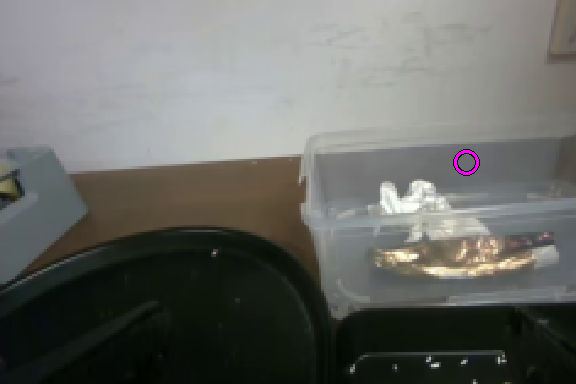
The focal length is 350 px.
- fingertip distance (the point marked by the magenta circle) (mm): 372
